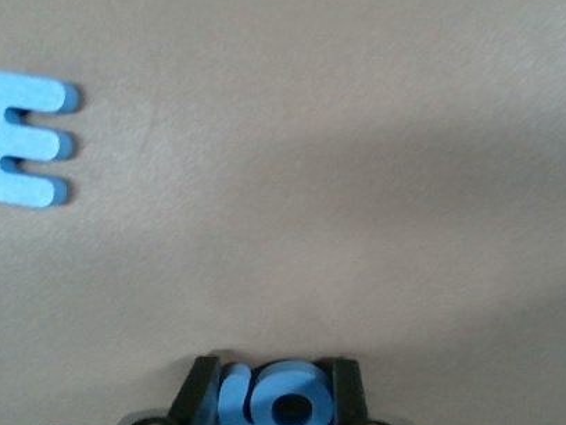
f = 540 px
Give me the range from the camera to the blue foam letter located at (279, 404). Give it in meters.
0.154 m.
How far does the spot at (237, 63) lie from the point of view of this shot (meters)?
0.156 m.
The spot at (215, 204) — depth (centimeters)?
16.0 cm.
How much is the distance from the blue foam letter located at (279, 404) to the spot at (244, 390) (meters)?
0.012 m.
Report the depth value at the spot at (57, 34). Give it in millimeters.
159 mm.
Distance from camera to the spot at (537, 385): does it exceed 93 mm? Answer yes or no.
Yes.
